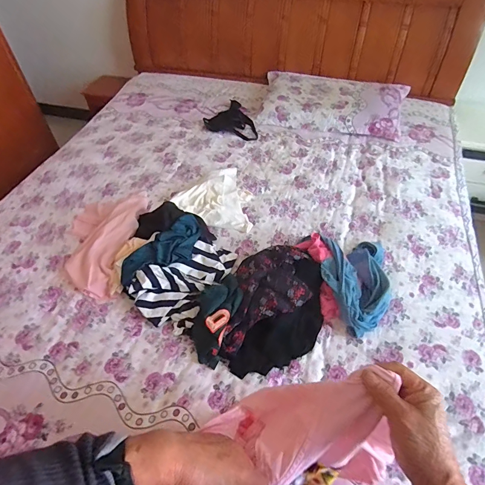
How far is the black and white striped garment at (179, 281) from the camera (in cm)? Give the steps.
Edge pixels: (211, 244), (153, 325)
Actual size ≈ 30.2 cm
Size in the image = √((211 − 153)² + (325 − 244)²) = 100 px
Focal length ≈ 340 px
Depth = focal length × actual size ÷ size in the image = 340 × 30.2 ÷ 100 = 102.7 cm
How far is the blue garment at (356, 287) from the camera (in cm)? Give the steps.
Edge pixels: (335, 242), (353, 337)
Actual size ≈ 28.9 cm
Size in the image = √((353 − 335)² + (337 − 242)²) = 97 px
Depth = focal length × actual size ÷ size in the image = 340 × 28.9 ÷ 97 = 101.3 cm
